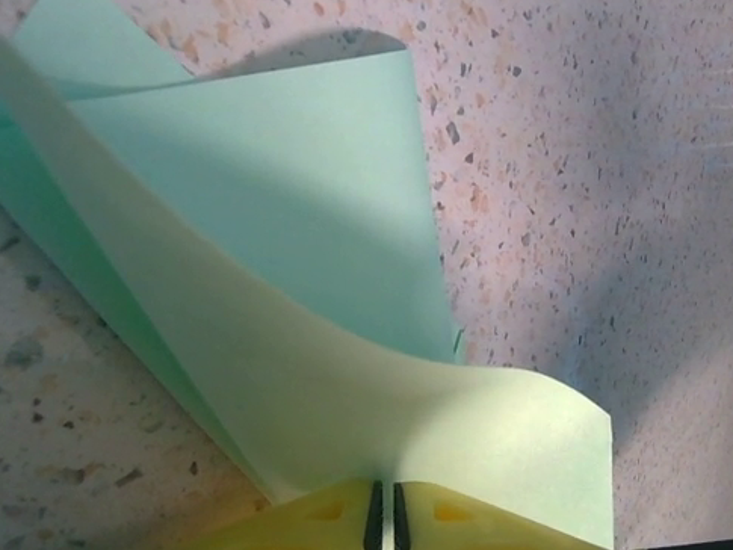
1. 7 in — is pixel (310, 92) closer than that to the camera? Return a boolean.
True
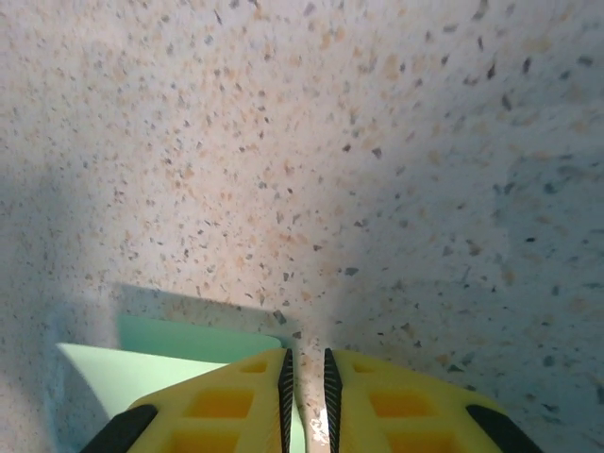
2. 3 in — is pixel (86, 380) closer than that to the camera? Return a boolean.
False
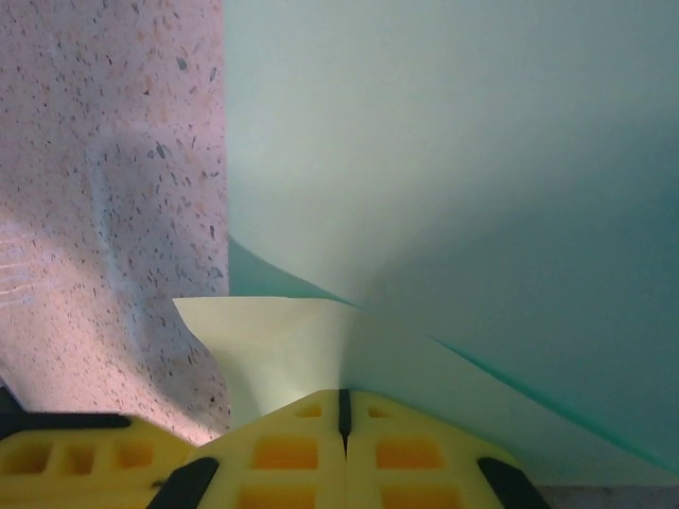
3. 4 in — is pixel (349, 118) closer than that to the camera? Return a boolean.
True
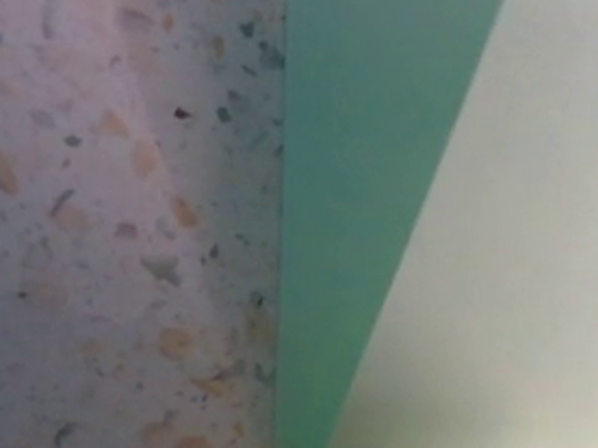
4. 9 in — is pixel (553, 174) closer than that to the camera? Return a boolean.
True
